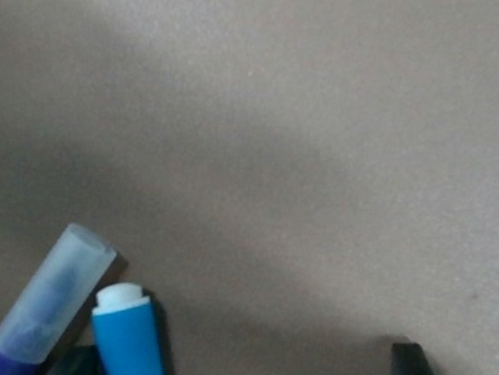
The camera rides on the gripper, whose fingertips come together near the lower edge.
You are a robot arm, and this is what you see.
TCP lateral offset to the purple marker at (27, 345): left 2.1 in
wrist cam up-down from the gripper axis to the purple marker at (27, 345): up 0.5 in
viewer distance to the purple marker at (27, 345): 5.8 in
